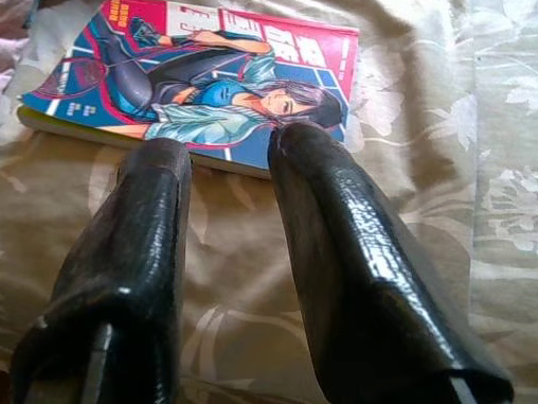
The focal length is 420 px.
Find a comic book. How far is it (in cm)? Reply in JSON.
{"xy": [204, 77], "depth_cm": 30.6}
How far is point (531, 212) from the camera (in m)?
0.249
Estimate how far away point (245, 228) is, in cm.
24.4
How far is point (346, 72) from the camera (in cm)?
30.7
